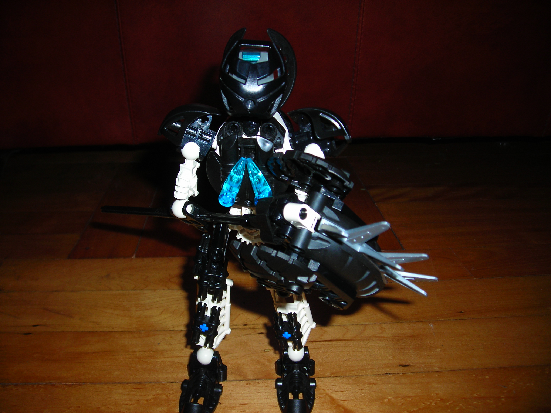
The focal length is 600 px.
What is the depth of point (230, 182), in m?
0.306
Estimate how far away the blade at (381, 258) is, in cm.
25.8
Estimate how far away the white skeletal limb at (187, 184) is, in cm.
33.5
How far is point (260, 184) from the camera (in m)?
0.306
